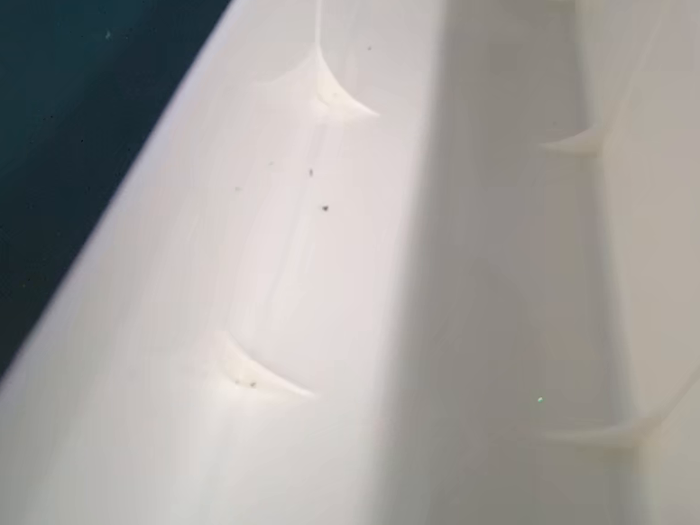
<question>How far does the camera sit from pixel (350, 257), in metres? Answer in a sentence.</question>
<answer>Pixel (350, 257) appears at a camera distance of 0.186 metres.</answer>
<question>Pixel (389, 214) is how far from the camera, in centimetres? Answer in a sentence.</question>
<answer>Pixel (389, 214) appears at a camera distance of 19.2 centimetres.</answer>
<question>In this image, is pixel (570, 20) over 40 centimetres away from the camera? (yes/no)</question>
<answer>no</answer>
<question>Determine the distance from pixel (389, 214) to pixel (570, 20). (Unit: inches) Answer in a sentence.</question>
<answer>The segment joining pixel (389, 214) and pixel (570, 20) has a length of 4.5 inches.</answer>
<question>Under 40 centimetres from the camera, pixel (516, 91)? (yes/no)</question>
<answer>yes</answer>
